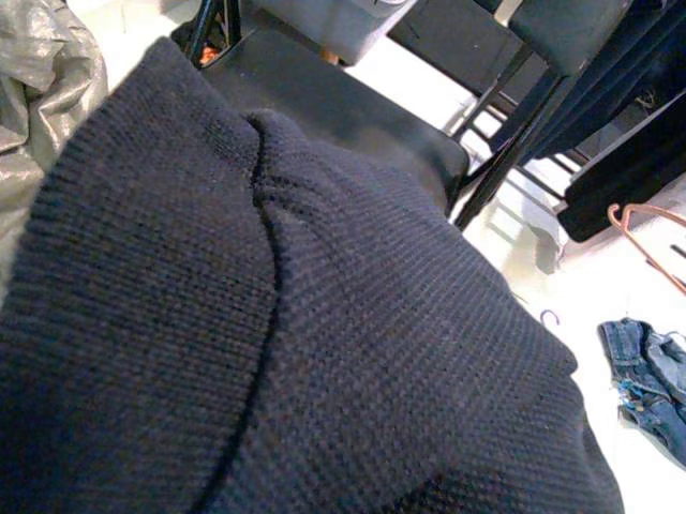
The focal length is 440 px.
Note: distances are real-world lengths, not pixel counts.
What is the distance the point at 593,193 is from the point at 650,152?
0.151m

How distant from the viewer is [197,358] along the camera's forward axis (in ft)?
0.212

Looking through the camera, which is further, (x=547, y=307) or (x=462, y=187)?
(x=547, y=307)

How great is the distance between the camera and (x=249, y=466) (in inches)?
2.52

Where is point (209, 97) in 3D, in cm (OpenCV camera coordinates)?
(-2.5, -2.7, 7.5)

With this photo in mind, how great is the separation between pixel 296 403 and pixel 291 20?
3.928ft

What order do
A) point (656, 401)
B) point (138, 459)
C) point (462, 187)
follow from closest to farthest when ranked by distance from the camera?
point (138, 459) < point (462, 187) < point (656, 401)

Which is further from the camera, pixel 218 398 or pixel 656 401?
pixel 656 401

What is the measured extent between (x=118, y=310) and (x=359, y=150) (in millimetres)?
607

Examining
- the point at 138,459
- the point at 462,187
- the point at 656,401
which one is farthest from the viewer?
the point at 656,401

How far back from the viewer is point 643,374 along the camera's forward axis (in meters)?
1.201

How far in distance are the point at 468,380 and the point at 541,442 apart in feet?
0.060

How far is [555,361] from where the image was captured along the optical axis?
0.273 ft

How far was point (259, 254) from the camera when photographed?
0.212 ft

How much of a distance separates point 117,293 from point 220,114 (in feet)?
0.110

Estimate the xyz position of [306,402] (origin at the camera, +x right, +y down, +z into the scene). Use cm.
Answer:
(-0.7, 2.2, 6.6)

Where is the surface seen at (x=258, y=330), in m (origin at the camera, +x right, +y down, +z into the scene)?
(-0.014, 0.011, 0.065)

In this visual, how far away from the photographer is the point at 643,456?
1105 millimetres

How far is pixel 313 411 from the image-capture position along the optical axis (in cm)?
6.7

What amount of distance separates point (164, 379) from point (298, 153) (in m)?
0.042

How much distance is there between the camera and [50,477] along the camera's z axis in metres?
0.057

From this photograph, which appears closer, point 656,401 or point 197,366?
point 197,366

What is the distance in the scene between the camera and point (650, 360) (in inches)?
48.29
